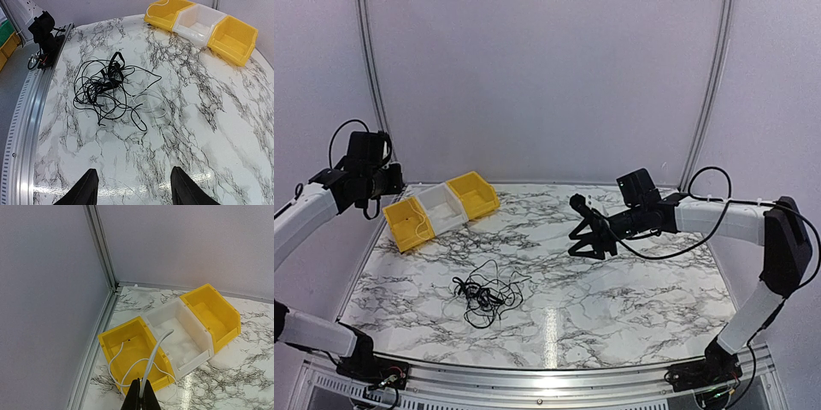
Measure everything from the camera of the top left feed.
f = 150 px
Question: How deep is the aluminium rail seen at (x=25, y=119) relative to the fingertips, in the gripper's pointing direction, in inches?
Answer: 8.3 in.

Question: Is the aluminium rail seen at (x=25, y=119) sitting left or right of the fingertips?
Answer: Left.

